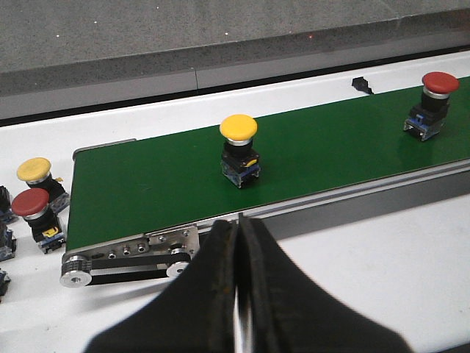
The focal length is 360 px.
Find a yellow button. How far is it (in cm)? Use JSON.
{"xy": [239, 126], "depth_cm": 36.1}
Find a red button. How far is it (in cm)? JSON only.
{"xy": [439, 82], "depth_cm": 40.3}
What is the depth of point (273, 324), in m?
0.064
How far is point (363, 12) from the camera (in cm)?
65.8
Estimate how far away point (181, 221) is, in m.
0.371
